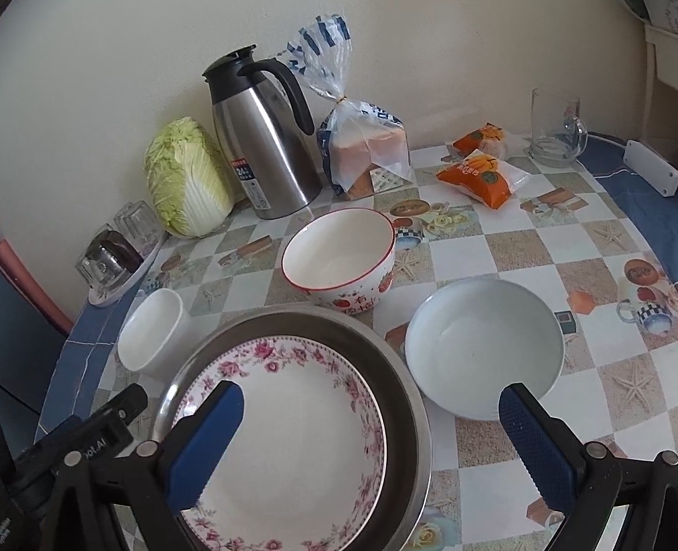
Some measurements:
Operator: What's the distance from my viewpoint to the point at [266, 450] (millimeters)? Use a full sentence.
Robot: The distance between the lens and the point at [266, 450] is 214 mm.
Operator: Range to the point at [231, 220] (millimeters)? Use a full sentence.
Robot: Along the camera's viewing axis, the point at [231, 220] is 553 mm out.
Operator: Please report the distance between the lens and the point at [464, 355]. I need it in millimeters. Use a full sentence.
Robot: The camera sees the point at [464, 355] at a depth of 229 mm.
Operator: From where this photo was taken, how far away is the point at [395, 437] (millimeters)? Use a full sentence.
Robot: The image puts the point at [395, 437] at a depth of 165 mm.
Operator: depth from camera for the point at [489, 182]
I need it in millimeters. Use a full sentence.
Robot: The camera sees the point at [489, 182] at a depth of 340 mm.
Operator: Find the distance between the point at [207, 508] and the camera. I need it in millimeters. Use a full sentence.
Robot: In camera coordinates, the point at [207, 508] has a depth of 172 mm.
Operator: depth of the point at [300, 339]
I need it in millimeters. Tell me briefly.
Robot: The point at [300, 339] sits 232 mm from the camera.
